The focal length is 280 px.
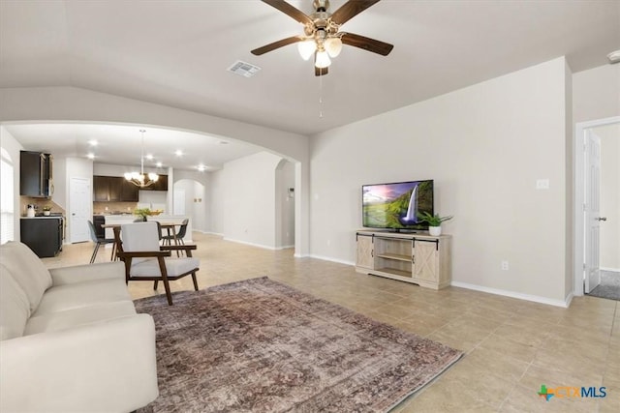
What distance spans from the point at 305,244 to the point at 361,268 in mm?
1973

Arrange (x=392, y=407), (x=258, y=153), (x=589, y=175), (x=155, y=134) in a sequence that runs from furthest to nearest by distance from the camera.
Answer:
1. (x=258, y=153)
2. (x=155, y=134)
3. (x=589, y=175)
4. (x=392, y=407)

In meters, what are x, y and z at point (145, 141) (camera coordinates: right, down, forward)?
(-4.04, -1.60, 6.92)

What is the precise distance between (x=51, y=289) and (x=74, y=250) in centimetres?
692

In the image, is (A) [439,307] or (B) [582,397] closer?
(B) [582,397]

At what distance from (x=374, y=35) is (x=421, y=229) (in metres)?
2.86

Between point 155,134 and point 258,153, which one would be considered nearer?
point 155,134

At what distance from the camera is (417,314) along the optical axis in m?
2.96

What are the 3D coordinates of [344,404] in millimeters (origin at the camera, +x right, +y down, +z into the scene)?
(196, 1130, 1602)

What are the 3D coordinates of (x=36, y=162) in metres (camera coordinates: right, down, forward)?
(-6.39, -1.04, 6.57)

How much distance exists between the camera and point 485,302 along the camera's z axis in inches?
132

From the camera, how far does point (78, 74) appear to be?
135 inches

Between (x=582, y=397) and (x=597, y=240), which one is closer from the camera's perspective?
(x=582, y=397)

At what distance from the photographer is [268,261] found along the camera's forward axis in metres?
5.95

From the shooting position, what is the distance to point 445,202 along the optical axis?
13.7ft

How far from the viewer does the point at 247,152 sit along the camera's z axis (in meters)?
8.41

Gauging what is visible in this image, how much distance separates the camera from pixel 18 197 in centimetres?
620

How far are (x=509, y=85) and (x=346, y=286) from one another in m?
3.36

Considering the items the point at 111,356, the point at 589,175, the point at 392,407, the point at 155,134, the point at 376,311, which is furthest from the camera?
the point at 155,134

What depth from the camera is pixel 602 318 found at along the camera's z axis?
284cm

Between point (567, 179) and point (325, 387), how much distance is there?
3.52 meters

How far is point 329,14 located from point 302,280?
347 cm

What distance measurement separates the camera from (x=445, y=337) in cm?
246
